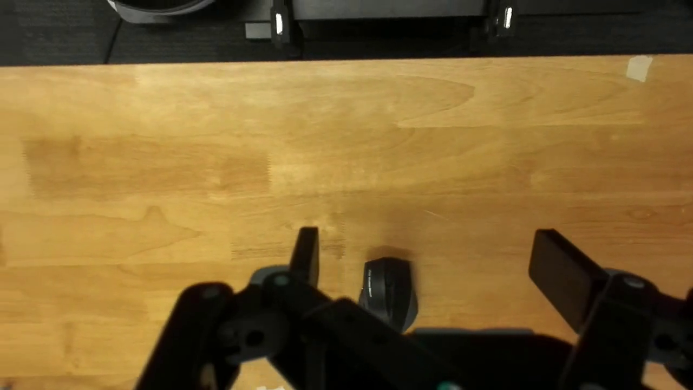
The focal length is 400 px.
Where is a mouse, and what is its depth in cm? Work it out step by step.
Pixel: (387, 287)
Endpoints: (361, 288), (417, 298)
Size in the image = √((417 − 361)² + (298 − 288)²) = 57 px
Physical size ≈ 6.9 cm
Distance = focal length × physical size ÷ size in the image = 400 × 6.9 ÷ 57 = 48.4 cm
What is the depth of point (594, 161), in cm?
44.6
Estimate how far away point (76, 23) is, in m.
1.13
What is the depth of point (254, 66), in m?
0.42
